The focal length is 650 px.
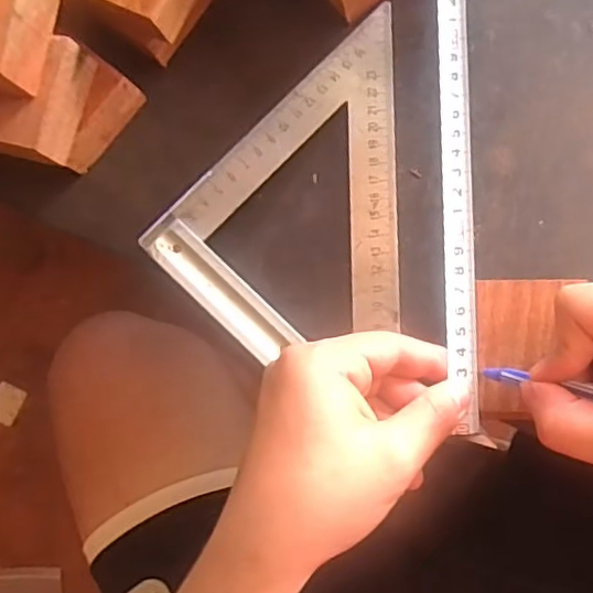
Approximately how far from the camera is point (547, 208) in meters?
0.335

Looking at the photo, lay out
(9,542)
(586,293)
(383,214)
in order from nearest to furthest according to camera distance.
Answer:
1. (586,293)
2. (383,214)
3. (9,542)

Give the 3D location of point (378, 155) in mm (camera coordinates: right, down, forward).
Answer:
(47, -78, 358)

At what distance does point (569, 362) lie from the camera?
0.837 feet

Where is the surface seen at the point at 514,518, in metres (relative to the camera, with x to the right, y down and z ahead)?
(0.163, 0.165, 0.464)

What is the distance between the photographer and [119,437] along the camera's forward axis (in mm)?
589

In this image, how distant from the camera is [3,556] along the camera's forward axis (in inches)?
50.40

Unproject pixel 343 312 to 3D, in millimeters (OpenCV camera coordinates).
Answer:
(27, 9, 350)

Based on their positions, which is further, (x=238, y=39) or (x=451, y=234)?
(x=238, y=39)

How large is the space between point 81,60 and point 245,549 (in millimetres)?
255

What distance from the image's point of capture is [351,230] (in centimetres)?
35.5

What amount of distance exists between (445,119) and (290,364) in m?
0.147

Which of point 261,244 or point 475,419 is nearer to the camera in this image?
point 475,419

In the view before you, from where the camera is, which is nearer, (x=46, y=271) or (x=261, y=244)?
(x=261, y=244)

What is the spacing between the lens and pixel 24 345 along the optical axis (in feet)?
4.372

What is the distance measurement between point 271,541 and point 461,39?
256 mm

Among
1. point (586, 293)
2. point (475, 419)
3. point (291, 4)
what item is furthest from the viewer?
point (291, 4)

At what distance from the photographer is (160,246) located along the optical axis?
14.13 inches

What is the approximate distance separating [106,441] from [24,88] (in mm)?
340

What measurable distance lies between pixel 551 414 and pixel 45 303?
4.016ft

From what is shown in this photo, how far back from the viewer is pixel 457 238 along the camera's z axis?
315mm

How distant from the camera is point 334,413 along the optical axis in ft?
0.873

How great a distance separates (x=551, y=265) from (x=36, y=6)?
0.282 metres
